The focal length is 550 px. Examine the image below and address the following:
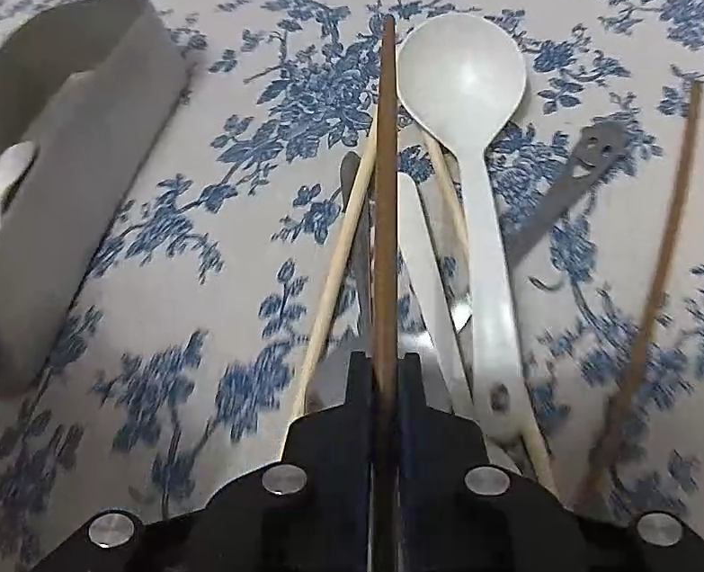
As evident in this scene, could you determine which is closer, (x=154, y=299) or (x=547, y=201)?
(x=547, y=201)

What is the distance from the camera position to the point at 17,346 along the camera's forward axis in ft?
0.660

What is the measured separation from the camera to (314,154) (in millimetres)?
234

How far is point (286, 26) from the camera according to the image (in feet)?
0.932

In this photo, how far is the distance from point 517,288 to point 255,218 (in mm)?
108

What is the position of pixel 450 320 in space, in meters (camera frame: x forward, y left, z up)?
(0.182, -0.032, -0.012)

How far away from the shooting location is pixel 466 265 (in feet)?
0.634

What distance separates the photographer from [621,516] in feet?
0.467

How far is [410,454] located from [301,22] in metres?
0.261

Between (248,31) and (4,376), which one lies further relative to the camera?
(248,31)

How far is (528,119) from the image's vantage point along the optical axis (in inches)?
8.55

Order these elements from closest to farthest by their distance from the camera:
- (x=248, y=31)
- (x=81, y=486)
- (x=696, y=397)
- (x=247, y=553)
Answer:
(x=247, y=553), (x=696, y=397), (x=81, y=486), (x=248, y=31)

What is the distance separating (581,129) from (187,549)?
209 millimetres

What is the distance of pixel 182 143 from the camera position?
0.849 ft

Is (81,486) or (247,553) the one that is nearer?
(247,553)

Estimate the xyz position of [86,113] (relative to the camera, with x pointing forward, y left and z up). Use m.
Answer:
(0.215, 0.117, 0.073)

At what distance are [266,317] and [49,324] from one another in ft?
0.333

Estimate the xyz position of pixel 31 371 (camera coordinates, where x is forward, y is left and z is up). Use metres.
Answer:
(0.211, 0.140, -0.040)

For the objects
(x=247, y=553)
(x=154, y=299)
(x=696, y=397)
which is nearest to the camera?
(x=247, y=553)

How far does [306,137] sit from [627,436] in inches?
7.01

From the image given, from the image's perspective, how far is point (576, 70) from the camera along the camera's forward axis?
0.734 ft

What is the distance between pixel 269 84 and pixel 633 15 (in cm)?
19.2

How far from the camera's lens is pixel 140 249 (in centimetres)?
23.2
